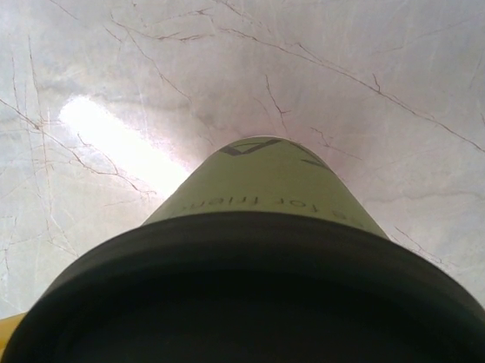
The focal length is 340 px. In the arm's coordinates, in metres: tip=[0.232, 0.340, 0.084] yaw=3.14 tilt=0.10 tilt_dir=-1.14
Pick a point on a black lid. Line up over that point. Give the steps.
Black lid: at (247, 326)
Going straight down, the gripper lands at: (253, 207)
Offset right in the picture ≈ 0.001 m
Offset up in the picture ≈ 0.029 m, ignoring height (the point only appears below the landing spot because of the viewpoint)
Picture right, in the arm's axes = (cos(yaw), sin(yaw)) = (cos(3.14), sin(3.14)) = (-1.000, 0.002)
Picture up, in the arm's axes = (-sin(yaw), cos(yaw)) = (-0.002, -1.000)
Move = offset right × picture right + offset up × picture up = 0.001 × (-1.000, 0.002) + 0.029 × (-0.002, -1.000) = (-0.001, -0.029) m
Target = tip + move = (0.232, 0.340) + (-0.001, -0.029) = (0.231, 0.311) m
Length of the move = √((-0.001)² + (-0.029)²) = 0.029 m
Lined up already (within 0.02 m)? 0.029 ≥ 0.02, so no
